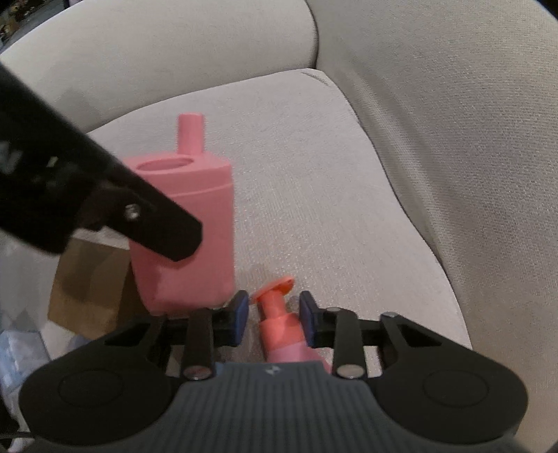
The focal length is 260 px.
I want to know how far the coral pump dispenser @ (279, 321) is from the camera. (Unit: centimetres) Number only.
12.9
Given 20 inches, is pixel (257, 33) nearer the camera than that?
Yes
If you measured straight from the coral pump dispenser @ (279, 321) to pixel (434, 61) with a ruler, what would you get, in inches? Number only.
9.3
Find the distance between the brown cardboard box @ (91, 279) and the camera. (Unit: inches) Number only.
4.1
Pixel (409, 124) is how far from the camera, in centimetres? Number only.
19.6
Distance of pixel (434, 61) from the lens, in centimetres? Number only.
15.5
